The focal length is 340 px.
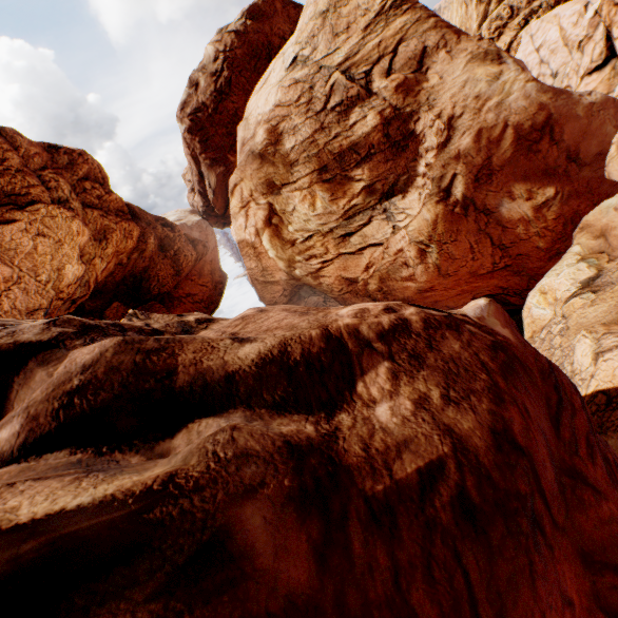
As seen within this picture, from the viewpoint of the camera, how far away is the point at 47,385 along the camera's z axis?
516cm

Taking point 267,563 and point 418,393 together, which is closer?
point 267,563

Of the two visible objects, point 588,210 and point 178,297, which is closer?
point 588,210

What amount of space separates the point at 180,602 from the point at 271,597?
2.66 ft

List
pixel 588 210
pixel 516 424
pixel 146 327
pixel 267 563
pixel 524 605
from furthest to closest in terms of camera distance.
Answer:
pixel 588 210, pixel 146 327, pixel 516 424, pixel 524 605, pixel 267 563

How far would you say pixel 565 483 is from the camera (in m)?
5.59

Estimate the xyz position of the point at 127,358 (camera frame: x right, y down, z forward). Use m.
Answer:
(-2.85, 0.77, 5.23)

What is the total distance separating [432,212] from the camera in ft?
71.5

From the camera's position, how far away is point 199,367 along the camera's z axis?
5.23 meters

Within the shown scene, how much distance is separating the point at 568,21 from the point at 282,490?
217 feet

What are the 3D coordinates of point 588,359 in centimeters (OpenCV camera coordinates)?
(968, 175, 1175)

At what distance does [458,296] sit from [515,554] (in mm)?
21638

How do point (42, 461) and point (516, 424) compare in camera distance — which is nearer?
point (42, 461)

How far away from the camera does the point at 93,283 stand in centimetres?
2843

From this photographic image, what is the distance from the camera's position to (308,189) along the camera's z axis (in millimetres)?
24873

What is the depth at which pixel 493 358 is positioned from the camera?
609 cm

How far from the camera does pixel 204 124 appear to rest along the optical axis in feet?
144

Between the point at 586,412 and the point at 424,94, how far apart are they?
895 inches

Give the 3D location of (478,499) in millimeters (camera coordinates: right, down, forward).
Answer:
(2108, 2375, 4156)

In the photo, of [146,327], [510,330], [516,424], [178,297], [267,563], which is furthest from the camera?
[178,297]

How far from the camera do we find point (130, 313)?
12.1 m

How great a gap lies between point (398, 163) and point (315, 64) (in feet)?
34.5

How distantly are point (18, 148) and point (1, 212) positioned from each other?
5766 mm
